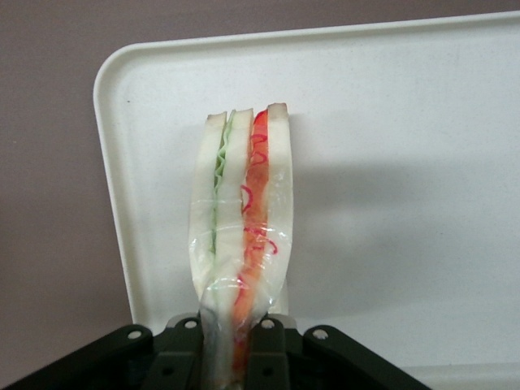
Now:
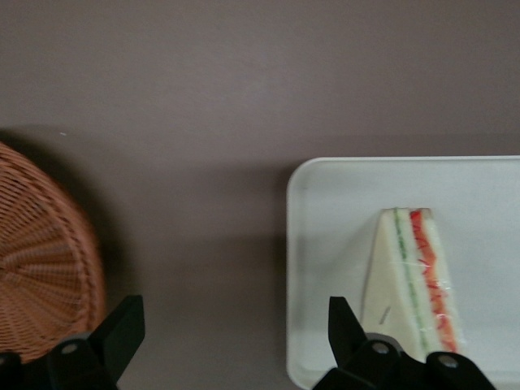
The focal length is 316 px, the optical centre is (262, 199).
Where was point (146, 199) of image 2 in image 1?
out of view
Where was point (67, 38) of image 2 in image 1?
out of view
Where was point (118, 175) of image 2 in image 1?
out of view
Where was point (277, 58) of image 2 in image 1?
out of view
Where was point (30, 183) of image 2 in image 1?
out of view
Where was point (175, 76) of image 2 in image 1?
out of view
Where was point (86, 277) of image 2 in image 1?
out of view
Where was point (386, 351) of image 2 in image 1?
on the gripper
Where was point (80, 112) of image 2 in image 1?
out of view
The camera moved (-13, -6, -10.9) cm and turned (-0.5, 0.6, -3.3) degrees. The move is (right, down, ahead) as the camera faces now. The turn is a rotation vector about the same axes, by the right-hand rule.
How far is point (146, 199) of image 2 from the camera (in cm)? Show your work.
In image 1: out of view, so can't triangulate
Depth ≈ 32.4 cm
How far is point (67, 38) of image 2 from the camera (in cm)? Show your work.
In image 1: out of view, so can't triangulate
Depth ≈ 29.3 cm
